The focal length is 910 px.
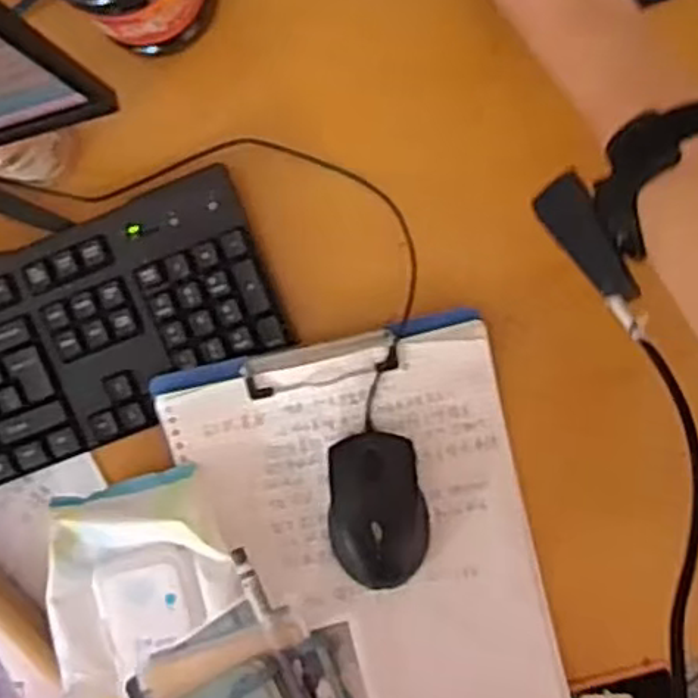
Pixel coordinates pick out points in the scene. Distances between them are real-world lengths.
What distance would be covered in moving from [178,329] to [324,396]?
0.104 m

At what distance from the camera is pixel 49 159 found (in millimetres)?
584

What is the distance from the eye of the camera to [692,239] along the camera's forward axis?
1.327 feet

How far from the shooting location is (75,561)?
58.1 centimetres

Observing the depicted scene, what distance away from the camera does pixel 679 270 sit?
41.3cm

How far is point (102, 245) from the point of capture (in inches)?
22.93

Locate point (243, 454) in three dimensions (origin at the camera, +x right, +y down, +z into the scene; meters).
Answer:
(-0.069, 0.069, 0.601)

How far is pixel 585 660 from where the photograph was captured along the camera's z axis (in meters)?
0.614

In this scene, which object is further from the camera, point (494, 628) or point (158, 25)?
point (494, 628)

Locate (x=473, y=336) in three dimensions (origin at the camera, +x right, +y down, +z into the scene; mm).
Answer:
(79, -8, 578)

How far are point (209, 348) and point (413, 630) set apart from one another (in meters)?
0.230

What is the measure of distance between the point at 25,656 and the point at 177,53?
422 mm

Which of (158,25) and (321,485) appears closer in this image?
(158,25)

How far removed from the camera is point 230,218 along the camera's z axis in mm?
576

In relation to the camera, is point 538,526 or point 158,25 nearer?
point 158,25

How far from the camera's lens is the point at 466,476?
23.60 inches

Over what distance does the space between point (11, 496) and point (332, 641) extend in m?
0.279

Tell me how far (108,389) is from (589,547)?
1.085 feet

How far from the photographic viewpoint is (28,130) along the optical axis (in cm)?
46.1

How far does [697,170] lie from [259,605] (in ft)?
0.983

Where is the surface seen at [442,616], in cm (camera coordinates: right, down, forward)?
(6.1, 17.6, 61.0)
